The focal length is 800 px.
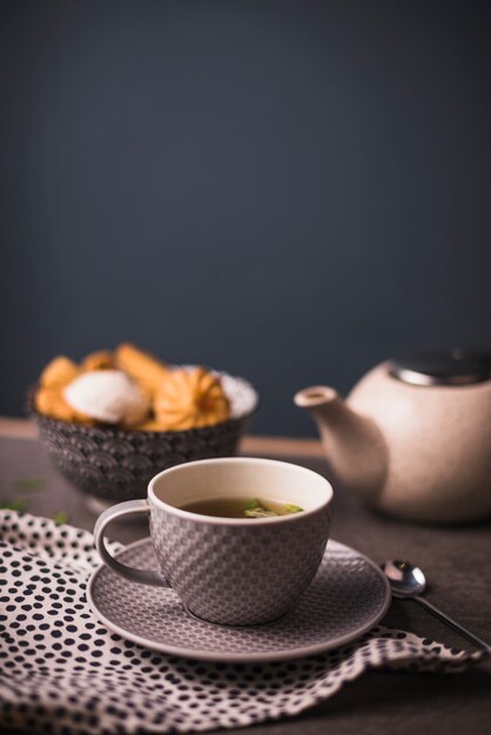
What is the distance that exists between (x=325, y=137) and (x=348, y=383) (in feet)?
1.80

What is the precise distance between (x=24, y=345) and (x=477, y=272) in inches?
43.9

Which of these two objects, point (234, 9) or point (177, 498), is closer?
point (177, 498)

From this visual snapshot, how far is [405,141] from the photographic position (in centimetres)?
170

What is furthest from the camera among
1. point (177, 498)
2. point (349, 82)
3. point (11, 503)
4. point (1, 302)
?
point (1, 302)

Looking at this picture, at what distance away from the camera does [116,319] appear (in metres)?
1.95

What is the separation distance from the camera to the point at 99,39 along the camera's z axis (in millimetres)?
1794

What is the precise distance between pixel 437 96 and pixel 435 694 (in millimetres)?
1388

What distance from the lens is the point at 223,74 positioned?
1.74m

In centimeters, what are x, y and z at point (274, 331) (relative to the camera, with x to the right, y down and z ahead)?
(7, -8, 186)

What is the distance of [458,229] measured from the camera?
1.72 m

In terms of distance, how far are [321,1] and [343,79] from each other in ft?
0.52

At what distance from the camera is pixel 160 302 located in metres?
1.91

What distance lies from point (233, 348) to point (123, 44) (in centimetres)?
72

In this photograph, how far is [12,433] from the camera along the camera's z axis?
122 centimetres

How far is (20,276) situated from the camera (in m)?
2.00

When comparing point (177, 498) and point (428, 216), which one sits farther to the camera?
point (428, 216)

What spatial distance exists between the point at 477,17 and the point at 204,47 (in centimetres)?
57

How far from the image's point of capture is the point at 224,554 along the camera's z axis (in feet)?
1.78

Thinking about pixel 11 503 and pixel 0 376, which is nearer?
pixel 11 503

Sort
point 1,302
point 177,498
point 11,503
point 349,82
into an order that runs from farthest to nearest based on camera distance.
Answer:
point 1,302 → point 349,82 → point 11,503 → point 177,498

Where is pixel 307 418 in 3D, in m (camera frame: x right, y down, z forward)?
(0.15, 0.12, 1.90)

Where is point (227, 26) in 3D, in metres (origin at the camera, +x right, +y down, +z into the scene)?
(-0.04, -0.73, 1.72)
